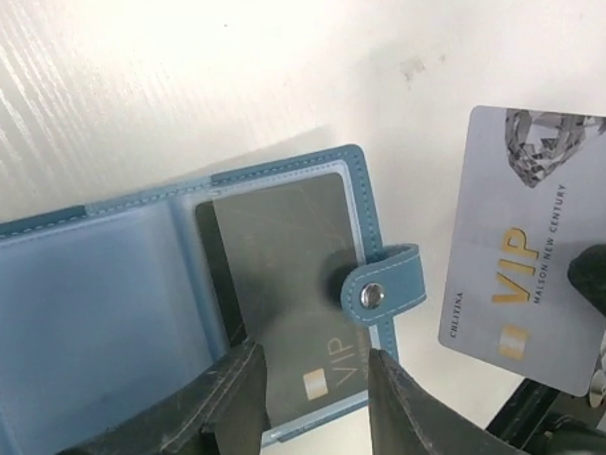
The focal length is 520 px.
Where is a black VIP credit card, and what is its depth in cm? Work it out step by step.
Pixel: (278, 242)
Endpoints: (266, 187), (321, 408)
Apparent size = √((321 − 266)² + (408 − 187)²) = 228 px
Physical size ≈ 8.7 cm
Distance = focal length × physical size ÷ apparent size = 520 × 8.7 ÷ 228 = 19.8 cm
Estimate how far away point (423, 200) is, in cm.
25.3
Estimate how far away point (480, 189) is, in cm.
16.7
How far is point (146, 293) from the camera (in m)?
0.157
